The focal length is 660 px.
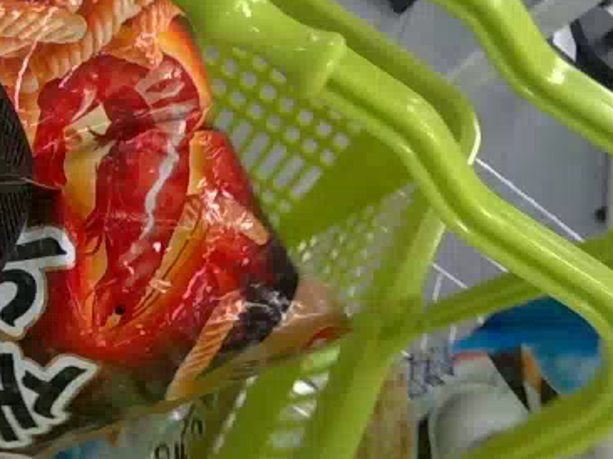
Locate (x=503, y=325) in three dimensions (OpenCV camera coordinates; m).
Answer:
(0.123, 0.060, 0.432)

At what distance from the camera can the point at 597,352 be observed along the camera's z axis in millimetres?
368

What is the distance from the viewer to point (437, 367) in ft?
1.411

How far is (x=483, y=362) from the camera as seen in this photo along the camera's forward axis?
1.350 ft

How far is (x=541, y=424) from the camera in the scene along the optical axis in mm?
172

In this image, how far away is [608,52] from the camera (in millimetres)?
2318

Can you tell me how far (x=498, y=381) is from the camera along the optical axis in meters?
0.396

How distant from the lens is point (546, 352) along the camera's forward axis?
388mm

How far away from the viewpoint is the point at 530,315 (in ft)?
1.376

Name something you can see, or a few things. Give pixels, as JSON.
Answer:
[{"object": "red-orange snack bag", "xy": [129, 161]}]
